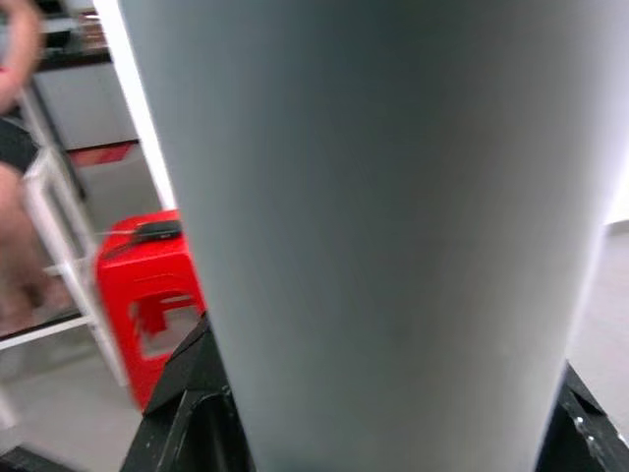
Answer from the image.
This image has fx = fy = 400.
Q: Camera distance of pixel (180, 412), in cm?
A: I'd say 6.1 cm.
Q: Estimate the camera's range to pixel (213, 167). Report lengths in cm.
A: Pixel (213, 167) sits about 4.6 cm away.
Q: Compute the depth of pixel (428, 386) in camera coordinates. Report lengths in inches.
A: Somewhere near 2.2 in.
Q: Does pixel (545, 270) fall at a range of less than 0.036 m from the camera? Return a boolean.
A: False
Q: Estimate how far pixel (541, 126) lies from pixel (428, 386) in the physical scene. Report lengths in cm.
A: My estimate is 3.7 cm.
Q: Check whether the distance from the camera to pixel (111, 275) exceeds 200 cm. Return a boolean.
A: False
